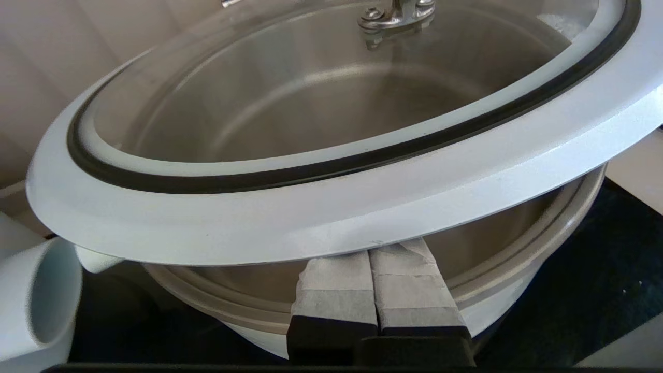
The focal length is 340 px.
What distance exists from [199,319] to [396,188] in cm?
23.4

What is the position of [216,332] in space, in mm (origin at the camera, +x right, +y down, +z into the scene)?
(-87, 107, 253)

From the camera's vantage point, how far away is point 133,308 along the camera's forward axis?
0.907ft

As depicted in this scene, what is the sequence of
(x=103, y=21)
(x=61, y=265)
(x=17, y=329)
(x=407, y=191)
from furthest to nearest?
(x=103, y=21) → (x=61, y=265) → (x=17, y=329) → (x=407, y=191)

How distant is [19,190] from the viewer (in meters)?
0.385

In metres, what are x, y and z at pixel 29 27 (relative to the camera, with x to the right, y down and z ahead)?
(-0.278, -0.151, 0.308)

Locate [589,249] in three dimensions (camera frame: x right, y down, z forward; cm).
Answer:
(19.6, 4.4, 25.2)

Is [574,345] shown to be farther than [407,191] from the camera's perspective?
Yes

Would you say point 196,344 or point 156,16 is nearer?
point 196,344

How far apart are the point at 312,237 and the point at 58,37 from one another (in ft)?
1.252

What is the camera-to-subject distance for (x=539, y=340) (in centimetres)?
22.4

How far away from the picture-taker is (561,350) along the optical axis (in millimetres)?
217

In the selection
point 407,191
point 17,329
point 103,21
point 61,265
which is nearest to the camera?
point 407,191

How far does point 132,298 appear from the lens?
28.3 cm

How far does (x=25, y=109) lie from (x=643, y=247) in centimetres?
57.7

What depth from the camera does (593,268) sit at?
24.4 centimetres

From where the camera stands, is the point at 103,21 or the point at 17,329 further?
the point at 103,21

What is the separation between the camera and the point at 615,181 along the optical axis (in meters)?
0.282

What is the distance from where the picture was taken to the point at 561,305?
23.4cm

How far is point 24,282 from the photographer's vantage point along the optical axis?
0.668 ft

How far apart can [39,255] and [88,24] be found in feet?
0.766

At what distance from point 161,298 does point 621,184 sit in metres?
0.396
